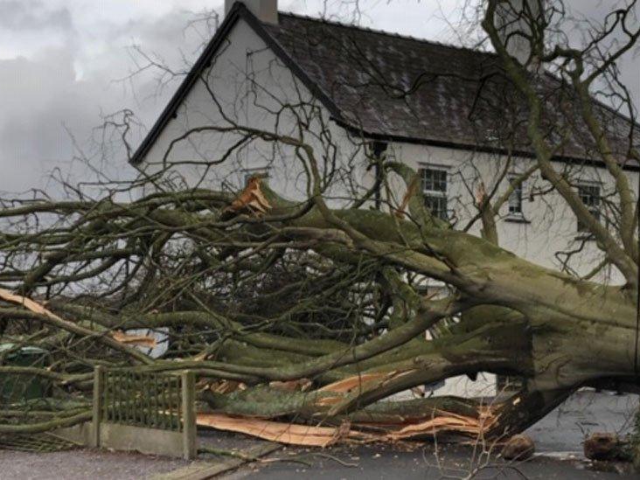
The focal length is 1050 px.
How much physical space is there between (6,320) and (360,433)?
4.95 meters

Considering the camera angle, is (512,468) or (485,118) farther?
(485,118)

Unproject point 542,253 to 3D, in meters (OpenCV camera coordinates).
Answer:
(5.08, 0.32, 23.96)

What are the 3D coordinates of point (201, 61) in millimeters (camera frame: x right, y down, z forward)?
(-2676, -4030, 23876)

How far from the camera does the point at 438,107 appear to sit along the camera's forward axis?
24088mm

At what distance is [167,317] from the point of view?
45.4ft

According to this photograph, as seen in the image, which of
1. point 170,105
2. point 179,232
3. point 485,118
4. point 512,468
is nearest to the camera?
point 512,468

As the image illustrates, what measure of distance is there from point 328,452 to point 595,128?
5.31m

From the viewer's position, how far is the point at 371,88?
2320cm

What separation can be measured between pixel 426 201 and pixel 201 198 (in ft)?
17.5

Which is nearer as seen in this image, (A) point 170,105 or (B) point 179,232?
(B) point 179,232

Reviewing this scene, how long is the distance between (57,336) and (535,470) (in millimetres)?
6141

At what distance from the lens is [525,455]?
11.6 meters

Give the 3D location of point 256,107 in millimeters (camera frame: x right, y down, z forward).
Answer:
(-1395, -2907, 23239)

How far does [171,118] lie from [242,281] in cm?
1288

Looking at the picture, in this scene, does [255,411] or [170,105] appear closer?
[255,411]

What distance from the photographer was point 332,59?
24.0m

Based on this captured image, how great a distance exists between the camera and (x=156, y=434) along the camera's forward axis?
1164 centimetres

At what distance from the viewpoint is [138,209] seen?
13.4m

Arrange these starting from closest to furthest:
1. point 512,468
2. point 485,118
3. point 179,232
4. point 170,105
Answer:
1. point 512,468
2. point 179,232
3. point 485,118
4. point 170,105

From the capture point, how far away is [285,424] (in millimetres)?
12785

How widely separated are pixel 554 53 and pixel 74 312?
23.8 ft

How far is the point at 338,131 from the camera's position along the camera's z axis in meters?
21.5
